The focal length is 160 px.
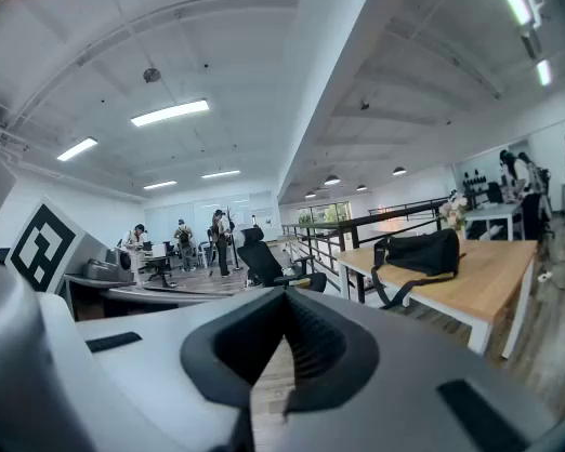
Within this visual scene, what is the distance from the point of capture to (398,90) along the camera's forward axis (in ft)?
8.044

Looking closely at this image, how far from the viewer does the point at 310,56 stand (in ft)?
3.535

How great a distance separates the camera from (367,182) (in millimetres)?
6016

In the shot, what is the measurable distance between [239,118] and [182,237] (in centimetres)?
372.0

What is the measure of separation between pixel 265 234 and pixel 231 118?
264.6 cm

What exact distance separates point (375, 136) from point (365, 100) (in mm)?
2969

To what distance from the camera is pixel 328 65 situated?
876 millimetres

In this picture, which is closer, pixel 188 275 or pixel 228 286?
pixel 228 286

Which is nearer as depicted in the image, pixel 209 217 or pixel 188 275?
pixel 188 275

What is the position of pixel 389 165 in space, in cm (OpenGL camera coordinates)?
(447.4, 242.5, -581.4)

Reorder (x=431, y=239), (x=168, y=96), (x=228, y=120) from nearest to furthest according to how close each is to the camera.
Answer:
(x=431, y=239) < (x=168, y=96) < (x=228, y=120)

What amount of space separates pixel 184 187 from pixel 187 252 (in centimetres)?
210.6

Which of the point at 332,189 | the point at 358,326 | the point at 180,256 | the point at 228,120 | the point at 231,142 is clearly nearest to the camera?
the point at 358,326

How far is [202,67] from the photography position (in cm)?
164.6

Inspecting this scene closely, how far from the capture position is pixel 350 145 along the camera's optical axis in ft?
15.773

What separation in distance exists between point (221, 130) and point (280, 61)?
2.213m

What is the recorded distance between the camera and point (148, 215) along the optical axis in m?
4.526

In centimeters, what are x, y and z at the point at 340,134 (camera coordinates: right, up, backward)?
(178.6, 277.2, -437.3)

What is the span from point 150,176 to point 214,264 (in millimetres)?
3750

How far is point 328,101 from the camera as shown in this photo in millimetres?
1225

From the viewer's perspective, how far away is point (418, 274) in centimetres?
61.5

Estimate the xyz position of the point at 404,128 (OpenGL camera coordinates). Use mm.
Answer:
(3980, 3081, -3987)

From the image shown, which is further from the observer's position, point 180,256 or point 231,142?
point 180,256
